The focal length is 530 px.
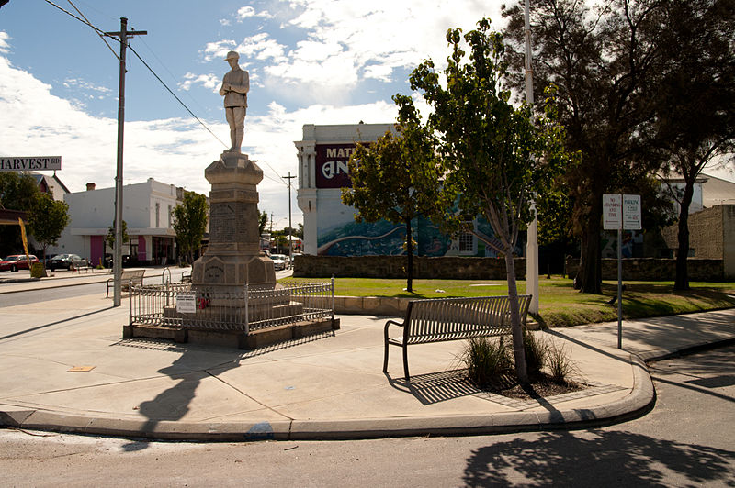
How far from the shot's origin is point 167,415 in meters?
5.76

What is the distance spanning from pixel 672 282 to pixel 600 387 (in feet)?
87.2

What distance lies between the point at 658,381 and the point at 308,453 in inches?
231

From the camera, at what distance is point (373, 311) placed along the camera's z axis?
15.0m

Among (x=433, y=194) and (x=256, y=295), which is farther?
(x=256, y=295)

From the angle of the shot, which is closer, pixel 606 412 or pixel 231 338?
pixel 606 412

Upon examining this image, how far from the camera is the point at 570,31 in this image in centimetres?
2027

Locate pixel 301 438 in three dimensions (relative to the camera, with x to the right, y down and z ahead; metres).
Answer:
(-0.66, 1.98, 5.34)

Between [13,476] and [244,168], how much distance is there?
7692 mm

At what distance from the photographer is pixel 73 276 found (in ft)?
121

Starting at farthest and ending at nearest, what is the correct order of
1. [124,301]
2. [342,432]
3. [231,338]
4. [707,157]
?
[707,157], [124,301], [231,338], [342,432]

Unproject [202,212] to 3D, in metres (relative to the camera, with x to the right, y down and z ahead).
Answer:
(-16.93, -3.25, 54.12)

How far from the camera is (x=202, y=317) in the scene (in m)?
10.6

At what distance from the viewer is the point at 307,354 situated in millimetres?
9109

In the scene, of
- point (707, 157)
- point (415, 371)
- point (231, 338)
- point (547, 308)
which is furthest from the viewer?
point (707, 157)

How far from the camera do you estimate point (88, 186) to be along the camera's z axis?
67.5 metres

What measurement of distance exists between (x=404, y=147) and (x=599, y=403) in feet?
14.2

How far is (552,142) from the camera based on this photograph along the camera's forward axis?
7.42 m

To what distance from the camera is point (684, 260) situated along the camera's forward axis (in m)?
23.8

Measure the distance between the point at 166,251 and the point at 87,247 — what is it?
836 cm

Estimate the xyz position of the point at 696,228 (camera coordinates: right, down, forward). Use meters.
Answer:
(22.14, -1.02, 35.44)

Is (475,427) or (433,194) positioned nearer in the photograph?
(475,427)

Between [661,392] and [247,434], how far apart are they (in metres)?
5.66
